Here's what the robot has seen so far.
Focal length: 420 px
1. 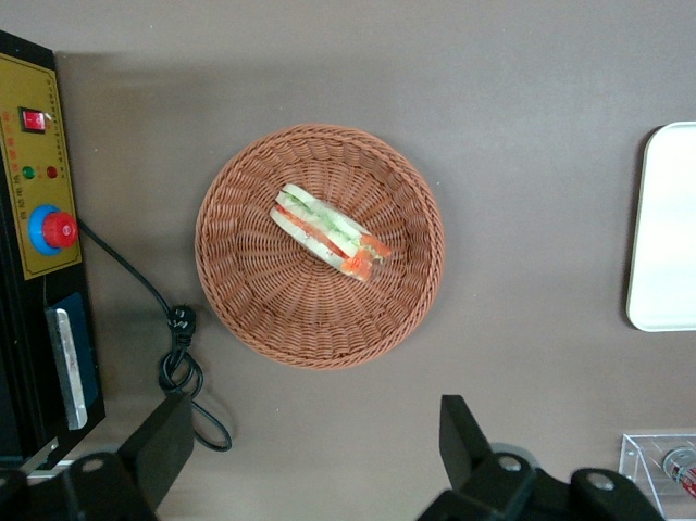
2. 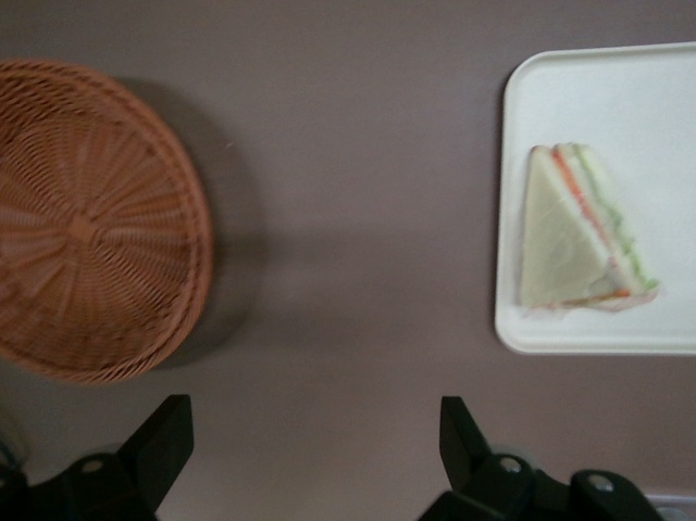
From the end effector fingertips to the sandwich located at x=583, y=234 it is 26.4 cm.
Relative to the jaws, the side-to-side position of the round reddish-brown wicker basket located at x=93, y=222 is 23.8 cm left.
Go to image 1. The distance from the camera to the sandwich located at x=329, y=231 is 43.3 cm.
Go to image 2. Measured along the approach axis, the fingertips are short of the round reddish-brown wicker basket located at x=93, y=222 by 26.1 cm.
